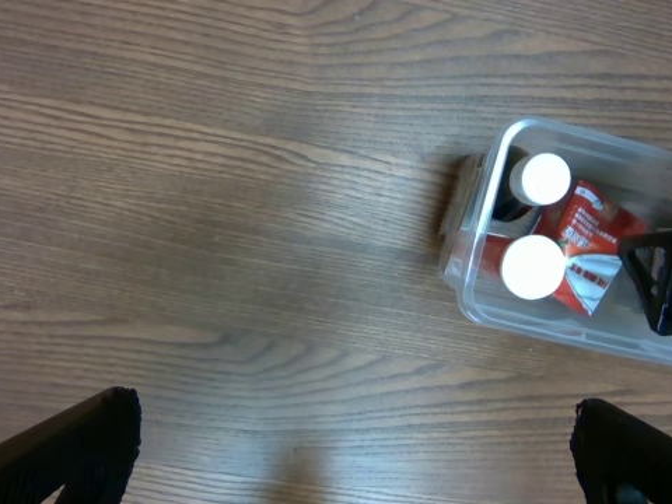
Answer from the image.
Question: Let me know the depth of point column 616, row 238. No need to be exact.
Answer: 342 millimetres

Question: What's the range from the camera to point column 569, row 380? No need to be exact.
Answer: 392 millimetres

Question: From where this photo was taken, how far away is point column 213, row 326? No need to be exact.
Answer: 372 millimetres

Question: Point column 9, row 301 closer than 620 millimetres to the lens? (yes/no)
Answer: yes

Question: Give the depth of point column 18, row 179 relative to the camera. No need to be exact.
Answer: 355 millimetres

